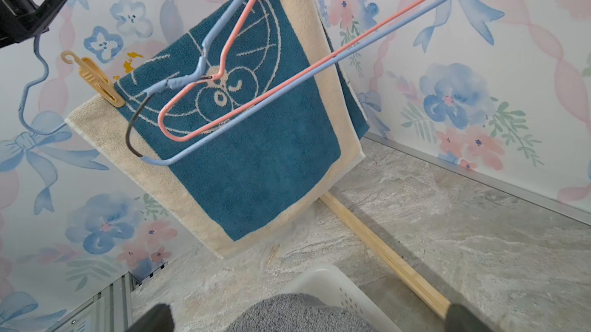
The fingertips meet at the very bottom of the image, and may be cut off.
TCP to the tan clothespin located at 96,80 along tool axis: 0.285 m
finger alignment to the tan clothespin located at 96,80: Left by 0.266 m, up by 0.010 m
